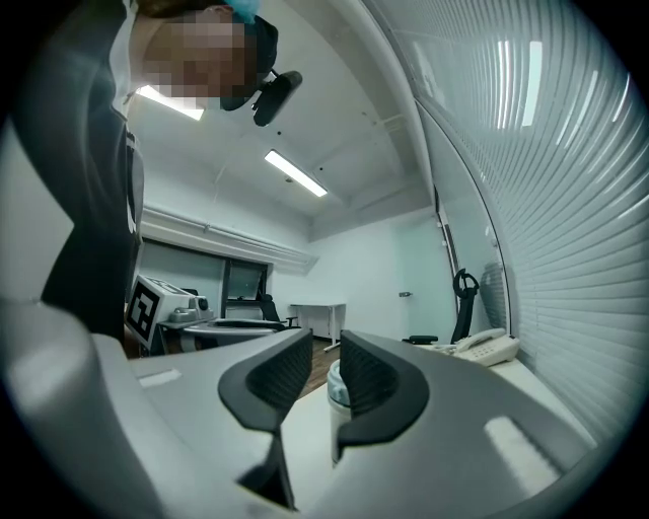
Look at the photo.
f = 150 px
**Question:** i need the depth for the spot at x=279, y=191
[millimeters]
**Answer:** 3196 millimeters

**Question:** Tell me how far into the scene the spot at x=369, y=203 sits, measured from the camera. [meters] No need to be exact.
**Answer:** 3.20 meters

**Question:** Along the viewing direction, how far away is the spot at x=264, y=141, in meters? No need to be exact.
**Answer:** 1.88 meters

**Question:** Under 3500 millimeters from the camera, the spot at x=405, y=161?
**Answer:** yes

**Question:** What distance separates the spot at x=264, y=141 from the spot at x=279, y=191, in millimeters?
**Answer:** 1346 millimeters

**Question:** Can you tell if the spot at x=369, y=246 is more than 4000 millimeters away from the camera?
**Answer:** no

